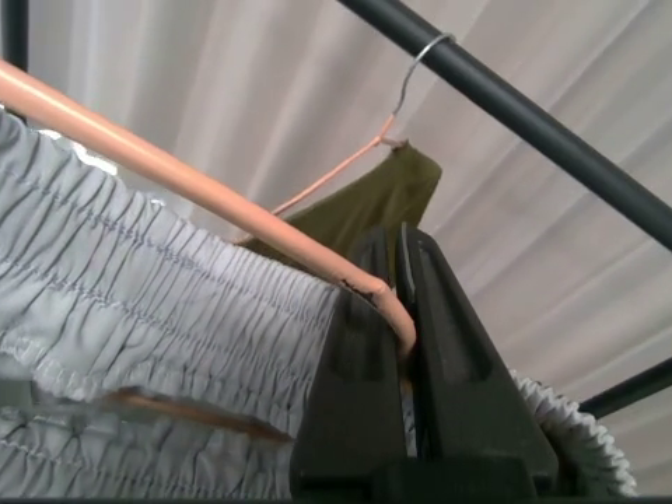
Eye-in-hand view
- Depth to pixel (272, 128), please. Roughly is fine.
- 116 cm.
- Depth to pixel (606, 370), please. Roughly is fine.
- 117 cm.
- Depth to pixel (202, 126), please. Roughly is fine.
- 124 cm.
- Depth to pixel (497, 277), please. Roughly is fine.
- 116 cm.
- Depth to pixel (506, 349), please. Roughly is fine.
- 128 cm.
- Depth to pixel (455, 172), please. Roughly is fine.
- 104 cm.
